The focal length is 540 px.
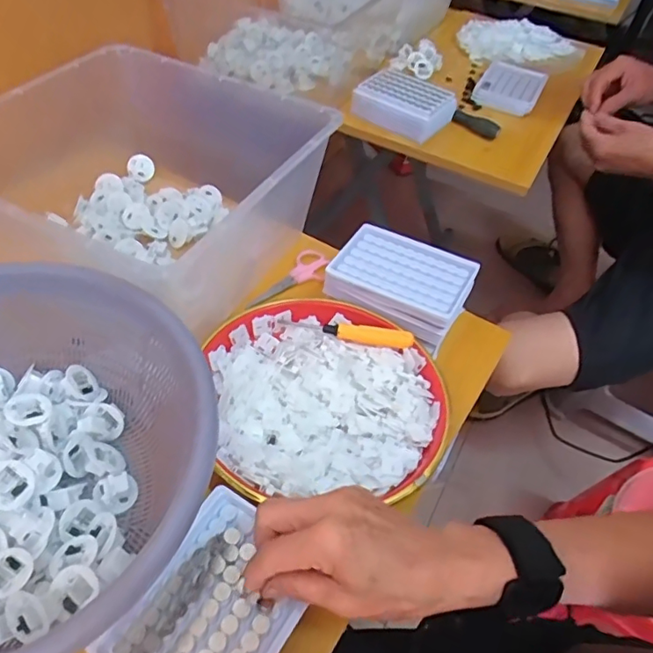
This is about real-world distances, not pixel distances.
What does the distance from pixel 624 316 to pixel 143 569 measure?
2.471ft

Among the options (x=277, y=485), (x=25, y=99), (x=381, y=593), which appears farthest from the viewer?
(x=25, y=99)

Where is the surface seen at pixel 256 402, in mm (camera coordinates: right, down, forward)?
(-60, 65, 446)

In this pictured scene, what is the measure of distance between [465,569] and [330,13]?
3.027 ft

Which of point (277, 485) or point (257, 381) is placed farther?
point (257, 381)

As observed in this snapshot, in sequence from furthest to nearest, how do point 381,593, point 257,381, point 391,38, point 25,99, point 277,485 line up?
point 391,38
point 25,99
point 257,381
point 277,485
point 381,593

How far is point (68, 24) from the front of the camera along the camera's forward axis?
774 mm

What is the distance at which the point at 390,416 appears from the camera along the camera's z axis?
0.46m

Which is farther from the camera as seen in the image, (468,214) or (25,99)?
(468,214)

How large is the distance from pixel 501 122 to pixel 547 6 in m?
0.57

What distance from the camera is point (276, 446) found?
423mm

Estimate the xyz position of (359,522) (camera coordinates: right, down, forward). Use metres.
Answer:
(0.018, 0.111, 0.302)

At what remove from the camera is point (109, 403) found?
43.6cm

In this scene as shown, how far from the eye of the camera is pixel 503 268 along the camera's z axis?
1367mm

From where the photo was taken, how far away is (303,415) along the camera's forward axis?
17.60 inches

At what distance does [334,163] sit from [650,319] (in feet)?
2.16

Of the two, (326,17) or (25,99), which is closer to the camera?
(25,99)

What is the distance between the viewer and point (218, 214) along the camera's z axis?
623 mm

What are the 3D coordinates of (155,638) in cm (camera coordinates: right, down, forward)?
(-10.2, 18.7, 30.6)

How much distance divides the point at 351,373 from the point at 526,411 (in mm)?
726

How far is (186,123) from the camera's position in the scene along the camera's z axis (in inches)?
24.98

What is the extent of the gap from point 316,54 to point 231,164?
0.39 metres

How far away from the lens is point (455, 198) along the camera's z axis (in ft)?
4.54
